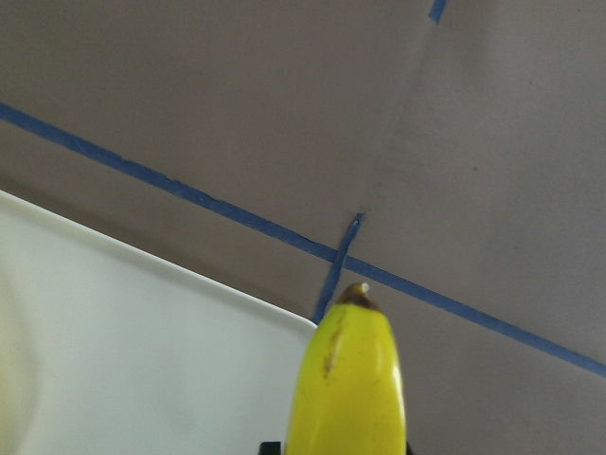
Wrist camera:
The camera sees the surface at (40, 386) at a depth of 0.285 m.
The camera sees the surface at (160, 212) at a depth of 0.307 m.
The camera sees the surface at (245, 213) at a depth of 0.319 m.
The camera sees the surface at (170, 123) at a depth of 0.311 m.
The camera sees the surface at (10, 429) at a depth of 0.280 m.
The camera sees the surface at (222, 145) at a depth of 0.317 m.
